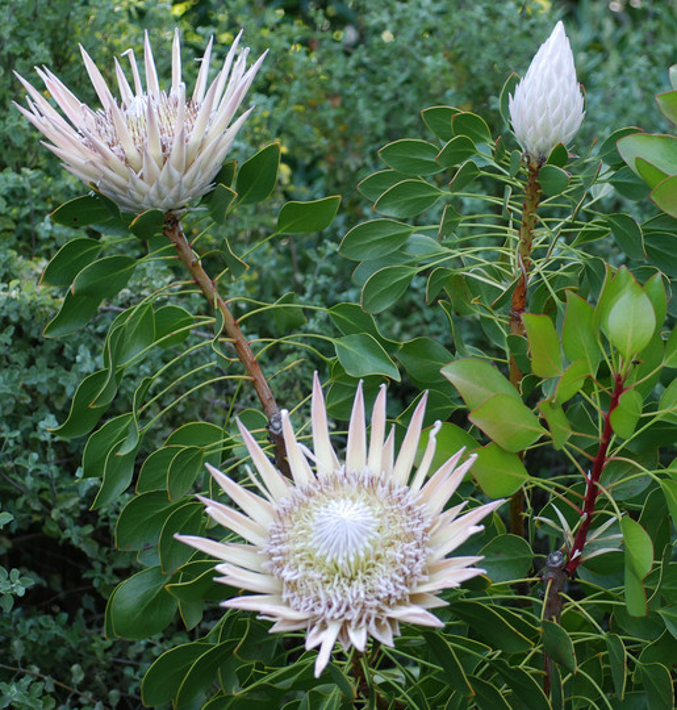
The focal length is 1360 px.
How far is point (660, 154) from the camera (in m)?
0.81
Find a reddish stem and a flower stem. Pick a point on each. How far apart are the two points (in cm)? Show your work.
Reddish stem: at (233, 334), depth ≈ 89.6 cm
Flower stem: at (522, 301), depth ≈ 93.0 cm
Gap in the image plane ≈ 19.7 cm
Depth gap = 93.0 − 89.6 = 3.4 cm
Total distance = √(gap in the image plane² + depth gap²) = √(19.7² + 3.4²) = 20.0 cm
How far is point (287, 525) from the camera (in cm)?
76.9
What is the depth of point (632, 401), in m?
0.76
